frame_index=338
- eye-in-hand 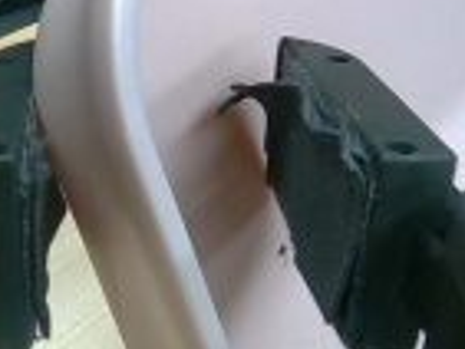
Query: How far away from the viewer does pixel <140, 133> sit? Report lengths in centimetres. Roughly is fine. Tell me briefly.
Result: Pixel <140, 133> sits about 8 centimeters away.
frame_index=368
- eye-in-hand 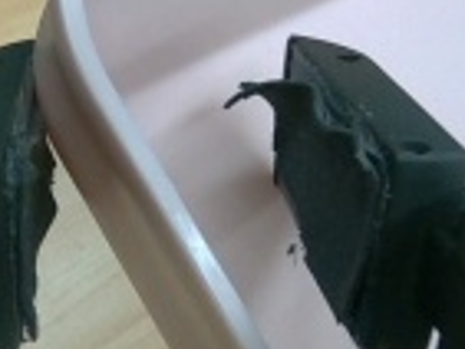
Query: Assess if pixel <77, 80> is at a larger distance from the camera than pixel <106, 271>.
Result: No.
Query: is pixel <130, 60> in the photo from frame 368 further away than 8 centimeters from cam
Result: Yes.
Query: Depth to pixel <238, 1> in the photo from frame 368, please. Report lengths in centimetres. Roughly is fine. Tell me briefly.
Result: The depth is 14 centimeters.
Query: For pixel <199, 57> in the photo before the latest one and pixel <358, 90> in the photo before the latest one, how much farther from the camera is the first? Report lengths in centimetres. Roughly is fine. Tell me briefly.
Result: Pixel <199, 57> in the photo before the latest one is 2 centimeters farther back.
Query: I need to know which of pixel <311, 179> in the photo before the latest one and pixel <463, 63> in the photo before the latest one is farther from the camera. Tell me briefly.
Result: Probably pixel <463, 63> in the photo before the latest one.
